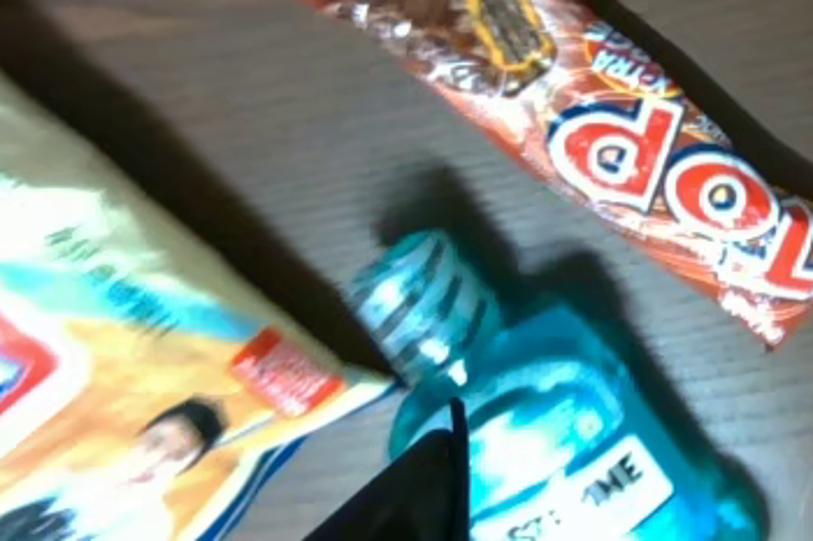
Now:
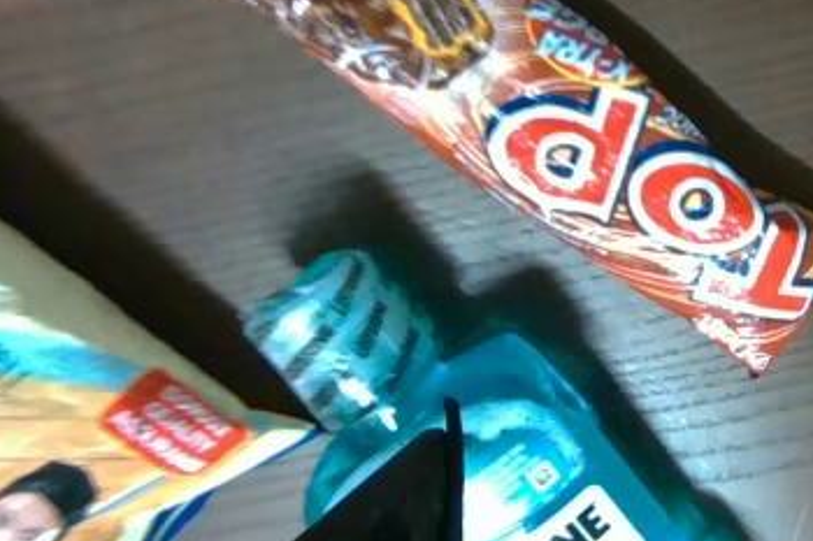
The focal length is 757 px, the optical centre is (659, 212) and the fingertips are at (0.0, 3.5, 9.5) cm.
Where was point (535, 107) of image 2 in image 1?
[588, 114]
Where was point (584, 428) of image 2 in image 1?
[623, 390]
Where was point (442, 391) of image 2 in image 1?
[502, 354]
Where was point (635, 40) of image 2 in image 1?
[672, 58]
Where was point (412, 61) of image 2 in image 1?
[489, 75]
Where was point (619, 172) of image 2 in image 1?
[657, 170]
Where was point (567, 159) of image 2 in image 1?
[615, 157]
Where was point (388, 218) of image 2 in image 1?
[460, 207]
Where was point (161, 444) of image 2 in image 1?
[274, 389]
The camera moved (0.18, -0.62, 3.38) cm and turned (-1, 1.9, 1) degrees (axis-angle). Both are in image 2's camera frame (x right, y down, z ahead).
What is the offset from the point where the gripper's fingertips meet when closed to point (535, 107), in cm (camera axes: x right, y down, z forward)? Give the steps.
Same point in image 1: (588, 114)
Lens distortion: small
With the camera's turn undone = (588, 114) rotated by (1, -1.9, -1) degrees = (561, 102)
Parallax in x = 561 - 535 = 26 px
Pixels from centre = 561 - 659 = -98 px
Depth = (focal length · move right - pixels from centre · move ahead) / parallax = (757 · 0.18 - (-98) · 3.38) / 26 = (136.26 - (-331.24)) / 26 = 467.5 / 26 = 18.0 cm
Right of the camera = (x - centre x) · depth / focal length = (535 - 659) · 18.0 / 757 = -2.9 cm
Down from the camera = (y - centre y) · depth / focal length = (107 - 212) · 18.0 / 757 = -2.5 cm
Offset = (right, down, depth) - fingertips = (-2.9, -2.5, 18.0) - (0.0, 3.5, 9.5) = (-2.9, -6.0, 8.5) cm
Between the fingers? no
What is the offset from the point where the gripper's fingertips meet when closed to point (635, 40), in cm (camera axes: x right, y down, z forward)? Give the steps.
Same point in image 1: (672, 58)
Lens distortion: small
With the camera's turn undone = (672, 58) rotated by (1, -1.9, -1) degrees = (644, 44)
Parallax in x = 644 - 635 = 9 px, too small to triangulate
Depth by eye ≈ 19.0 cm
Right of the camera = (x - centre x) · depth / focal length = (635 - 659) · 19.0 / 757 = -0.6 cm
Down from the camera = (y - centre y) · depth / focal length = (40 - 212) · 19.0 / 757 = -4.3 cm
Offset = (right, down, depth) - fingertips = (-0.6, -4.3, 19.0) - (0.0, 3.5, 9.5) = (-0.6, -7.8, 9.5) cm
Between the fingers? no
